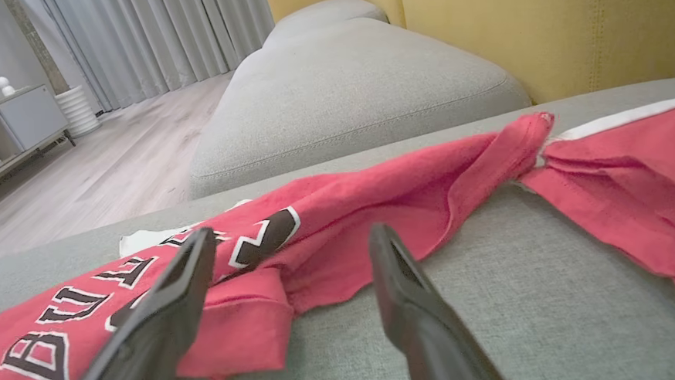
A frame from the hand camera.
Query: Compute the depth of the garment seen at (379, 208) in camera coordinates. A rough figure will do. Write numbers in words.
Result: Two hundred forty-one millimetres.
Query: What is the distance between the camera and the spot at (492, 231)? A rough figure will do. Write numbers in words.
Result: Two hundred forty-one millimetres.
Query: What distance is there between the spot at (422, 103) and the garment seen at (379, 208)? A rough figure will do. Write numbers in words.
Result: Four hundred four millimetres.
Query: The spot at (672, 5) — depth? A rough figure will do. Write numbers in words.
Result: Four hundred sixty-nine millimetres.
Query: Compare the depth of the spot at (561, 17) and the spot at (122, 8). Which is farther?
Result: The spot at (122, 8).
